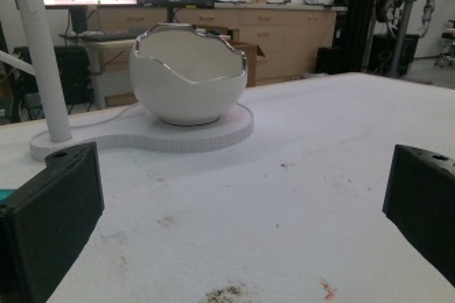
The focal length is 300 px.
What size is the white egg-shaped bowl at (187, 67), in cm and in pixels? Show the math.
Actual size ~ 12.5 cm
Opposite edges: (131, 49), (236, 102)
Size in pixels = sqrt((236 - 131)**2 + (102 - 49)**2) = 118 px
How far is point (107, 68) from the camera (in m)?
1.862
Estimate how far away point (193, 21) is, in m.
2.478
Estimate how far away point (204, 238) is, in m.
0.191
